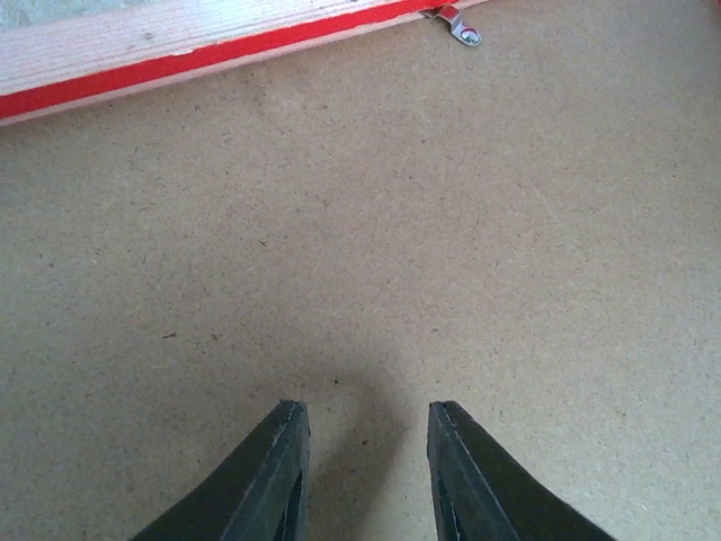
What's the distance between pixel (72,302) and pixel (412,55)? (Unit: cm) 12.3 cm
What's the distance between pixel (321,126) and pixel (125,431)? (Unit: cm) 9.5 cm
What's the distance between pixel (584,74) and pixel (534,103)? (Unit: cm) 2.8 cm
